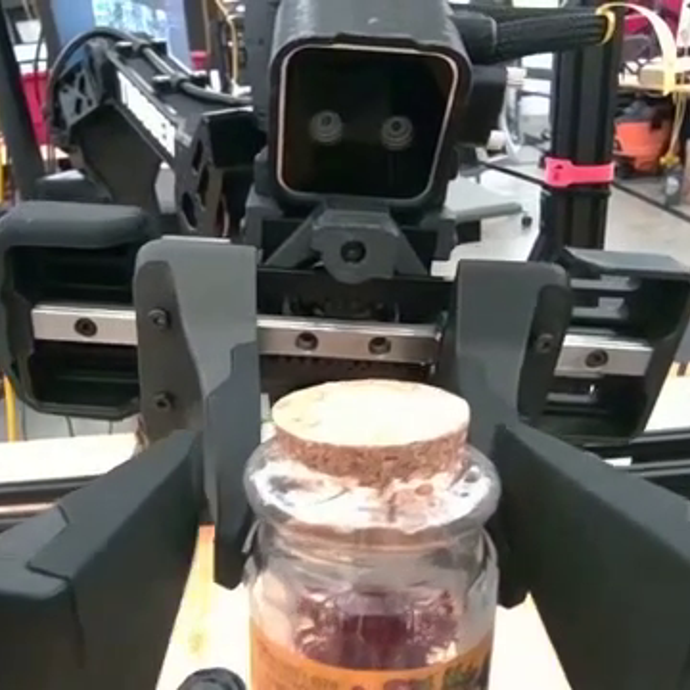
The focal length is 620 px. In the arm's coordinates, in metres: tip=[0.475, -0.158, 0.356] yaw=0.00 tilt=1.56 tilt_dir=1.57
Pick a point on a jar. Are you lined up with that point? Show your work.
Jar: pixel (370, 485)
Going straight down, the gripper lands at: (353, 458)
Offset right in the picture ≈ 0.001 m
Offset up in the picture ≈ -0.023 m
Picture right, in the arm's axes = (cos(yaw), sin(yaw)) = (cos(0.00), sin(0.00)) = (1.000, 0.000)
Picture up, in the arm's axes = (-sin(yaw), cos(yaw)) = (0.000, 1.000)
Move = offset right × picture right + offset up × picture up = 0.001 × (1.000, 0.000) + (-0.023) × (0.000, 1.000) = (0.001, -0.023) m
Target = tip + move = (0.475, -0.158) + (0.001, -0.023) = (0.476, -0.181) m
Length of the move = √(0.001² + (-0.023)²) = 0.023 m
Lined up (within 0.02 m)? 0.023 ≥ 0.02, so no
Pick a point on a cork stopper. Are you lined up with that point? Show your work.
Cork stopper: pixel (374, 432)
Going straight down, the gripper lands at: (353, 458)
Offset right in the picture ≈ 0.003 m
Offset up in the picture ≈ -0.018 m (as if seen from straight overhead; perspective puts the point's pixel above the landing spot)
Picture right, in the arm's axes = (cos(yaw), sin(yaw)) = (cos(0.00), sin(0.00)) = (1.000, 0.000)
Picture up, in the arm's axes = (-sin(yaw), cos(yaw)) = (0.000, 1.000)
Move = offset right × picture right + offset up × picture up = 0.003 × (1.000, 0.000) + (-0.018) × (0.000, 1.000) = (0.003, -0.018) m
Target = tip + move = (0.475, -0.158) + (0.003, -0.018) = (0.478, -0.176) m
Length of the move = √(0.003² + (-0.018)²) = 0.018 m
Lined up (within 0.02 m)? 0.018 < 0.02, so yes
